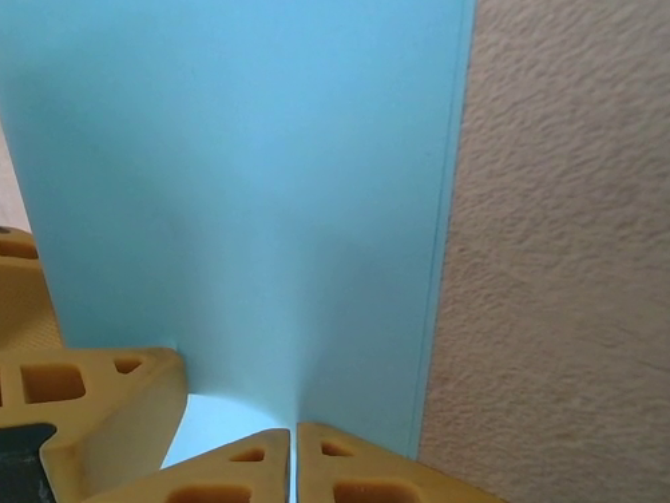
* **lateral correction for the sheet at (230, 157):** left by 1.0cm
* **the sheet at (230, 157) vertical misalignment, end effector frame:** up by 5.0cm
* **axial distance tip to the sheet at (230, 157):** 1.1cm
